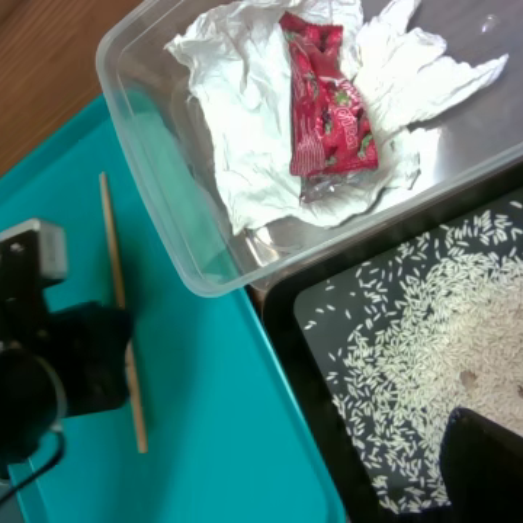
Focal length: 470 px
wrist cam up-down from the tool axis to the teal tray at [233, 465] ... Down by 227 millimeters.
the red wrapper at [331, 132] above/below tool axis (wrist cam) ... Up by 22 millimeters.
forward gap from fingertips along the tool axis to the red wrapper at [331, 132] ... 224 millimeters.
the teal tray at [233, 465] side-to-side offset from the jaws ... Right by 14 millimeters.
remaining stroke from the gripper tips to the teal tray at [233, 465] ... 195 millimeters.
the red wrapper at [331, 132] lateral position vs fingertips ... Right by 71 millimeters.
